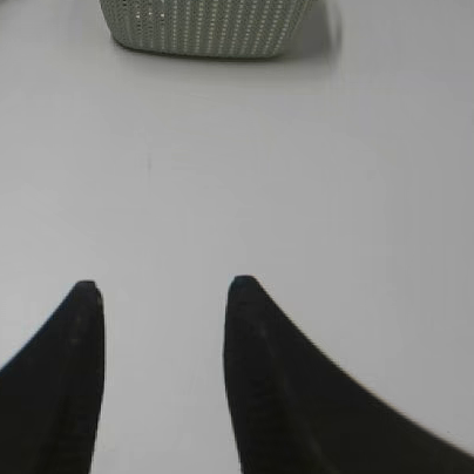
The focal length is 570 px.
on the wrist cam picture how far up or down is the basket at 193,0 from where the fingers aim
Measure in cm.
Up: 2.9 centimetres.

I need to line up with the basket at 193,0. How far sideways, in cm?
Right: 2.9 centimetres.

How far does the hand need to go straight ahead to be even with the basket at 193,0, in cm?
40.9 centimetres.

